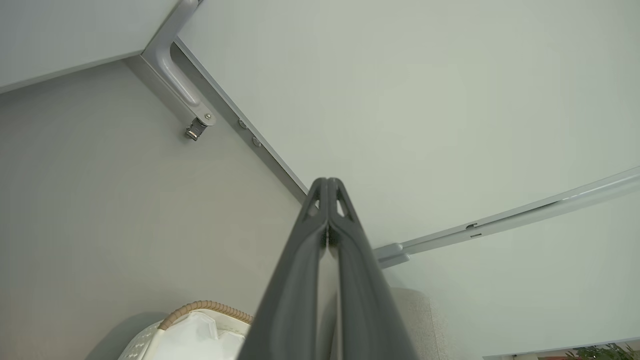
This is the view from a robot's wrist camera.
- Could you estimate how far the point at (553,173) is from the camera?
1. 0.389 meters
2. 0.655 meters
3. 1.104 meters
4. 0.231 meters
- 2. 0.655 meters
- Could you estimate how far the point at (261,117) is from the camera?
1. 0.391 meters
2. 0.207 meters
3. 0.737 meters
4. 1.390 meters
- 3. 0.737 meters
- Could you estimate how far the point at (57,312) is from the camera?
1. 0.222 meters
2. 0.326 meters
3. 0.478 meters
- 2. 0.326 meters
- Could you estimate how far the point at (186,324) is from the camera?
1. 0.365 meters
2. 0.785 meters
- 1. 0.365 meters
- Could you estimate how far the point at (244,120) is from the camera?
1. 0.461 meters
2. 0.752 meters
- 2. 0.752 meters
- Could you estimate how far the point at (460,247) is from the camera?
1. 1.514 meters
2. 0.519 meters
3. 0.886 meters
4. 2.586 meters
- 3. 0.886 meters
